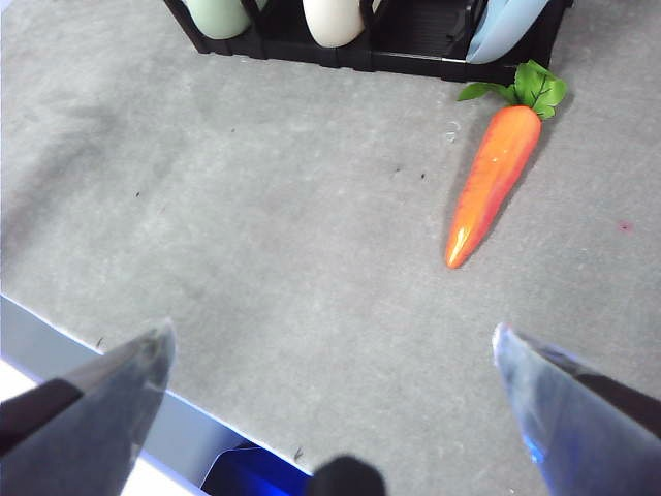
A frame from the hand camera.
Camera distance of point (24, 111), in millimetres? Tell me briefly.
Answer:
It's roughly 608 millimeters from the lens.
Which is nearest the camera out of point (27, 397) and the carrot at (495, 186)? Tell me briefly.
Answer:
Point (27, 397) is nearer the lens.
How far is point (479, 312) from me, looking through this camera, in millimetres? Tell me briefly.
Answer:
Roughly 348 millimeters from the viewpoint.
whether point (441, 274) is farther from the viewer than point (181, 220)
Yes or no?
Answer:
No
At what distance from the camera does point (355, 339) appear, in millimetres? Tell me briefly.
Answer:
It's about 364 millimeters away.
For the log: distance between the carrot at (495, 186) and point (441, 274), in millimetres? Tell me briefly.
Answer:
About 79 millimeters apart.
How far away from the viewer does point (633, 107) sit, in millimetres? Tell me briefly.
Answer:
Looks like 382 millimeters.
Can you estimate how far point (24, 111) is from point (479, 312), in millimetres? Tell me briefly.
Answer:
Somewhere around 620 millimeters.
